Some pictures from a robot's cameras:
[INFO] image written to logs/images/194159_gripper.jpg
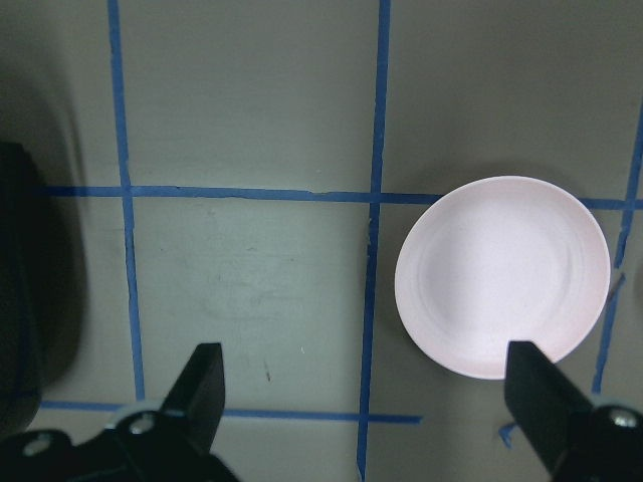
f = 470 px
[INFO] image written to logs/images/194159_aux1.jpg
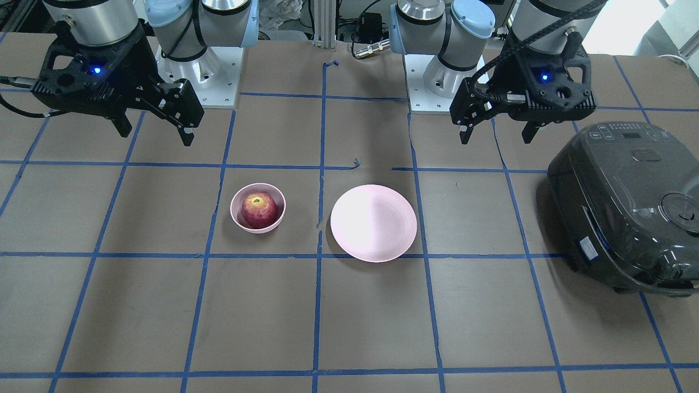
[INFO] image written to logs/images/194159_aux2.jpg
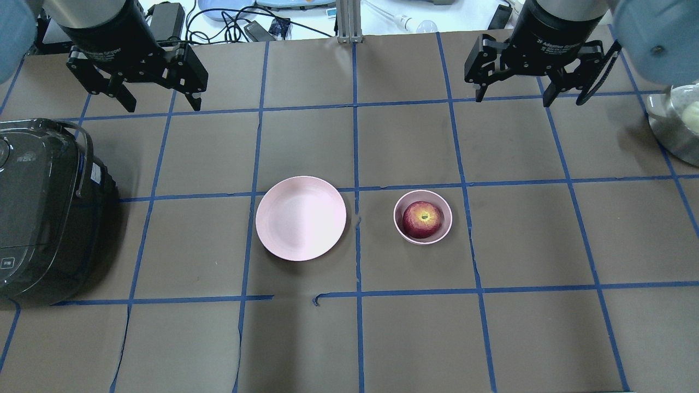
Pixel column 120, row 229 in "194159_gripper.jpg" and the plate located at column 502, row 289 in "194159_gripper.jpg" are 377 mm apart.
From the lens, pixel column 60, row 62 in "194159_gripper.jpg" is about 423 mm away.
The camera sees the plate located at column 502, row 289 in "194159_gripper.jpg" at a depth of 458 mm.
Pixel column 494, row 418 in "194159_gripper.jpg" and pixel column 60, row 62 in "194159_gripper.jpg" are 547 mm apart.
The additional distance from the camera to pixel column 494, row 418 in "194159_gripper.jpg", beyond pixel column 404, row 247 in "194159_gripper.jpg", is 67 mm.
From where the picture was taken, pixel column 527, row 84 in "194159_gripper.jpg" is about 419 mm away.
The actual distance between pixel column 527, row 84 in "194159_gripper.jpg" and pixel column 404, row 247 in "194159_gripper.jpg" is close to 182 mm.
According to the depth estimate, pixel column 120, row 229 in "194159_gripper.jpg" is 457 mm from the camera.
